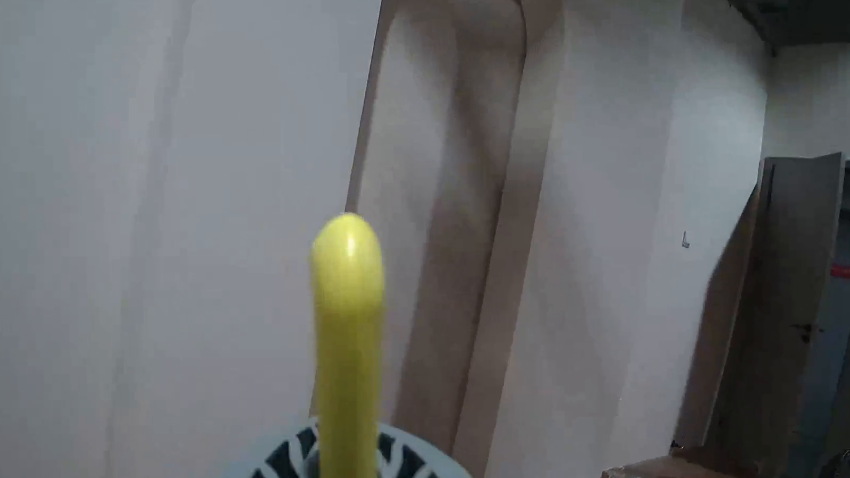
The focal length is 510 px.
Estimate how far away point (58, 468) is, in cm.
127.5
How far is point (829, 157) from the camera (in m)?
2.81
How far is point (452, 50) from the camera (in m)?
1.78
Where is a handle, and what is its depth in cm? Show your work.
Pixel: (344, 258)
Edges: (316, 382), (380, 380)
Apparent span = √((380 - 316)² + (382 - 380)²) = 64 px
True span ≈ 1.0 cm
Distance = focal length · true span / apparent span = 510 · 1.0 / 64 = 8.0 cm
